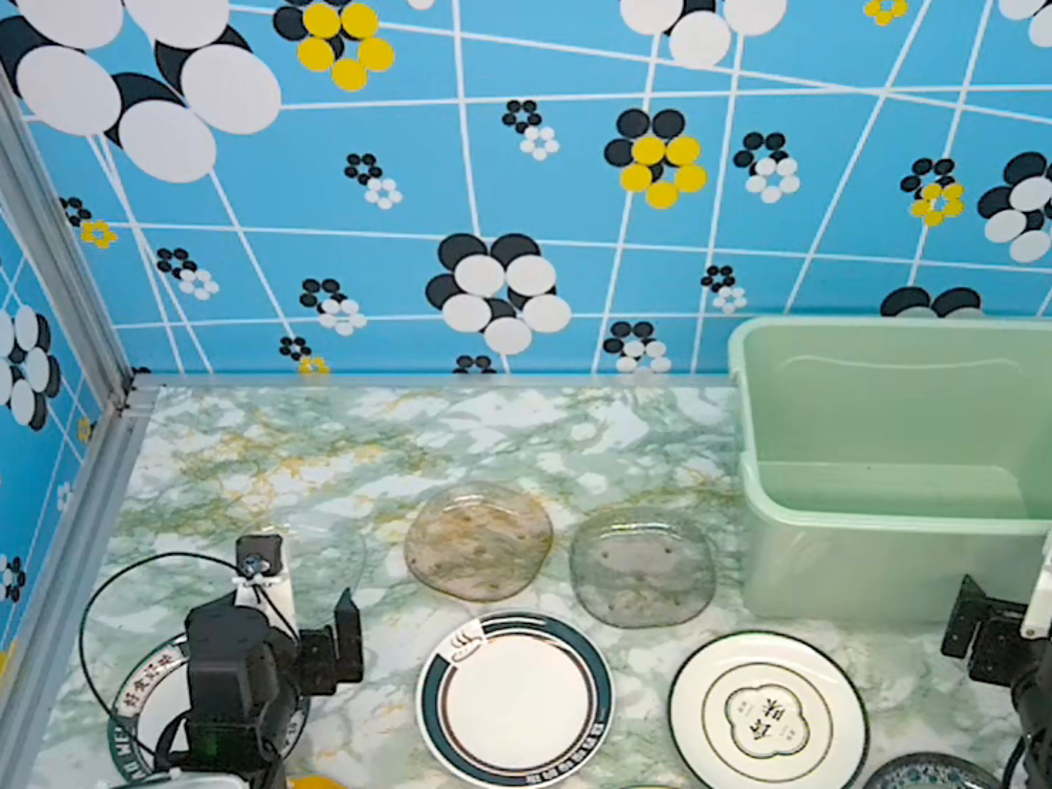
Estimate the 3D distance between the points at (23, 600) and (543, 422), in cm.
58.2
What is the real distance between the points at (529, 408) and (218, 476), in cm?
35.3
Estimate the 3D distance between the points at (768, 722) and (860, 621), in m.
0.15
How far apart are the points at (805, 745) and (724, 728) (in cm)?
7.3
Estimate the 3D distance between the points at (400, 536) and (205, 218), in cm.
39.2
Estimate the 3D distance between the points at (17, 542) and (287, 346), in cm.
36.2
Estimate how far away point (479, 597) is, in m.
1.03
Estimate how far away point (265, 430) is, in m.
1.19
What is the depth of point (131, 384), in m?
1.25
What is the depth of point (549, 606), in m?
1.04
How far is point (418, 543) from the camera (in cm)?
107.2
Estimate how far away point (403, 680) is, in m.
0.99
